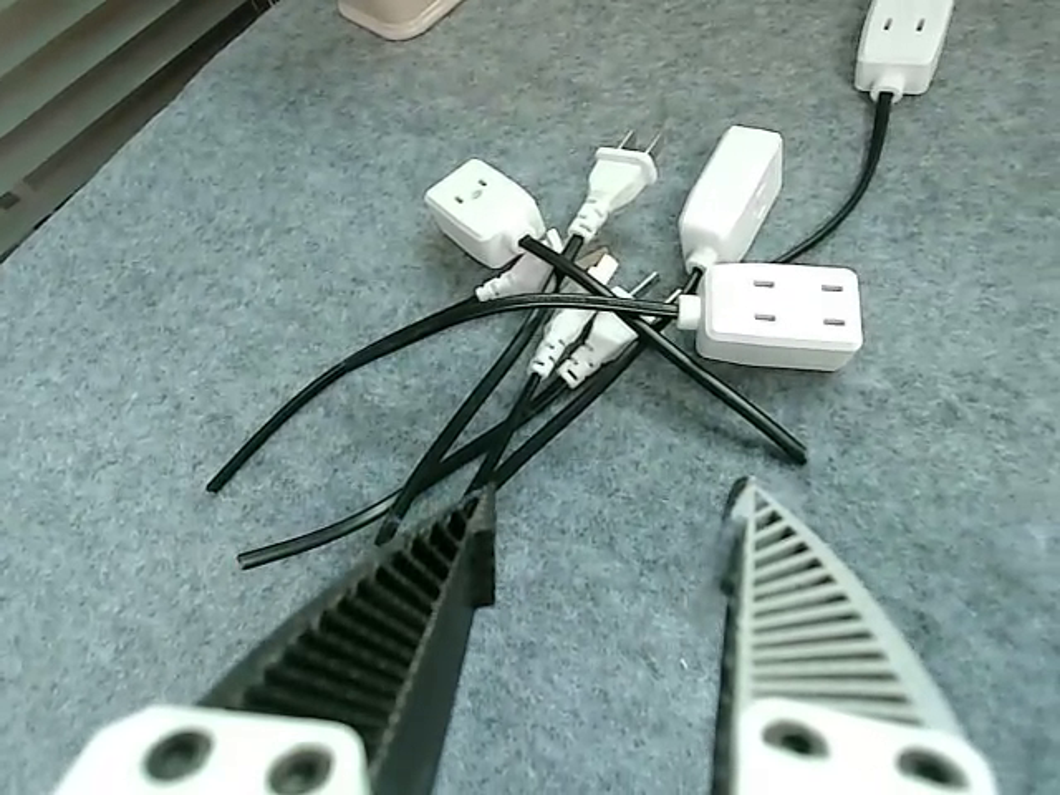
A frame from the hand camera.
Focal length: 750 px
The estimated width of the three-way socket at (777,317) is 1.4 in.
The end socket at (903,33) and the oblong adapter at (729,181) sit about 4.7 in from each other.
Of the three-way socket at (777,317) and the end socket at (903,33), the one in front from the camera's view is the three-way socket.
